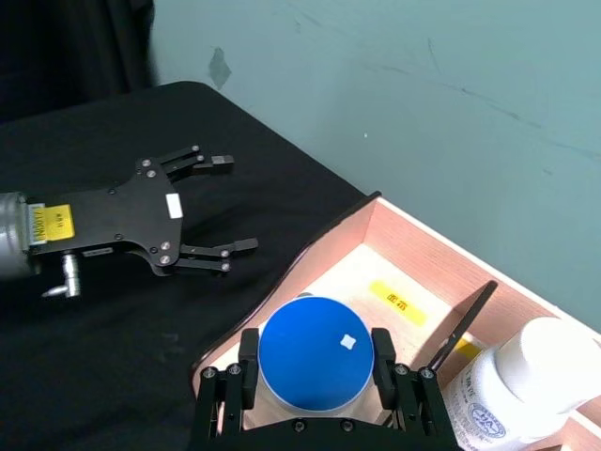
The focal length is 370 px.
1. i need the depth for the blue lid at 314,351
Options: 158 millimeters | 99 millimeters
158 millimeters
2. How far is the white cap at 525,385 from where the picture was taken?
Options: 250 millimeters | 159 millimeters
159 millimeters
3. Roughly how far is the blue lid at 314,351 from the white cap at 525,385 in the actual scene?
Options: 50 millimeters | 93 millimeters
93 millimeters
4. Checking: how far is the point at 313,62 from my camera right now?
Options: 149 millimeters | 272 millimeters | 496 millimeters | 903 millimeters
496 millimeters
